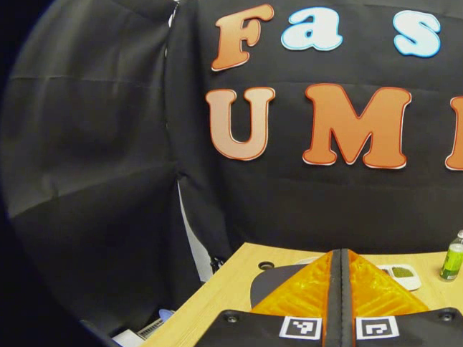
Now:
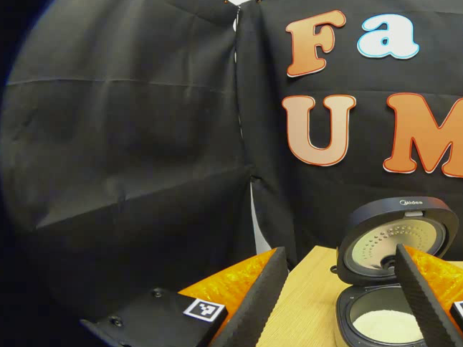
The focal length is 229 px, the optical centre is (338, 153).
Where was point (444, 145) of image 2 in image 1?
[363, 135]
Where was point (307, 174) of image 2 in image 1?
[232, 169]
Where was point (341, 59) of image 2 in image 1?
[264, 52]
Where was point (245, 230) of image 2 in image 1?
[177, 229]
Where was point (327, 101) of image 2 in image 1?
[248, 94]
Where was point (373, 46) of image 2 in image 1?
[297, 39]
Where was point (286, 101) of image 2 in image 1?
[209, 95]
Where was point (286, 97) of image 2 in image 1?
[209, 91]
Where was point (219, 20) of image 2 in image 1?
[155, 16]
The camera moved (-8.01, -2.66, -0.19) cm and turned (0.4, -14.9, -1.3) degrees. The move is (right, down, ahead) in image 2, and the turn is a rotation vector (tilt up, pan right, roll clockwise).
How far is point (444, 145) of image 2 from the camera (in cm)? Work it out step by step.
In image 1: (363, 135)
Lens distortion: too large to triangulate
Depth: about 74.0 cm
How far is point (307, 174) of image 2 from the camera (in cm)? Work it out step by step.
In image 1: (232, 169)
Lens distortion: too large to triangulate
Depth: about 99.4 cm
